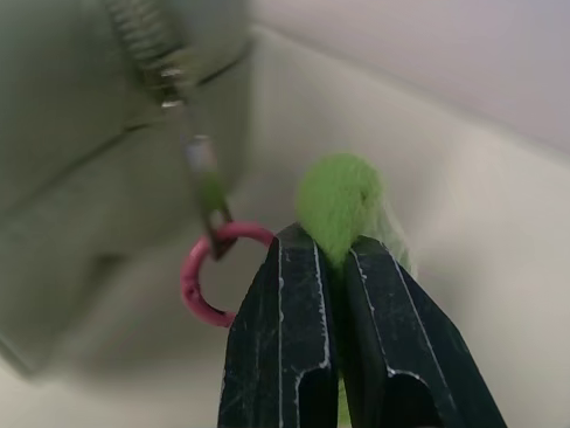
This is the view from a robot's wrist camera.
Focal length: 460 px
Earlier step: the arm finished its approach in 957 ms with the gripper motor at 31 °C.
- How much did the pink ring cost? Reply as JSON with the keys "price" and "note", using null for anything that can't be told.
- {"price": null, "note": "The photo doesn't show what the ring cost."}
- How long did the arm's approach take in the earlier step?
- 957 ms
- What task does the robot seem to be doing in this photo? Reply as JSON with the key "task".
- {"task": "handling a soft green item next to a zippered pouch"}
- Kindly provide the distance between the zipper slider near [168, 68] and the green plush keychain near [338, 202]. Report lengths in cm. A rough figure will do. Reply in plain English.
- roughly 5 centimetres
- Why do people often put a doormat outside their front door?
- It lets people wipe dirt off their shoes before they come inside.
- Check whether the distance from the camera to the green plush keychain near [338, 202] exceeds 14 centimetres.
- No
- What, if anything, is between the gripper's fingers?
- A fuzzy green object
